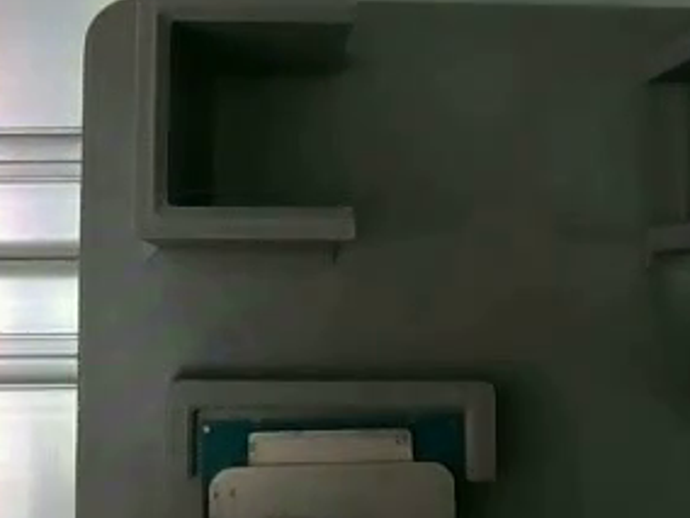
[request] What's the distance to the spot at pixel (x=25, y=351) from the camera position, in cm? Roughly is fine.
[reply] 18 centimetres.
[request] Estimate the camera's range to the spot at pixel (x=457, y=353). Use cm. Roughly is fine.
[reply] 18 centimetres.
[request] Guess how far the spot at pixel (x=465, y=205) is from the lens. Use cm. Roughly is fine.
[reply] 18 centimetres.
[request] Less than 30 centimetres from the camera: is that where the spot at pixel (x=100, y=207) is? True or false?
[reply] True.
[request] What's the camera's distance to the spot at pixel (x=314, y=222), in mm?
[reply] 143 millimetres.
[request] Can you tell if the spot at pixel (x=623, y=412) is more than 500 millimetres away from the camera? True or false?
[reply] False.
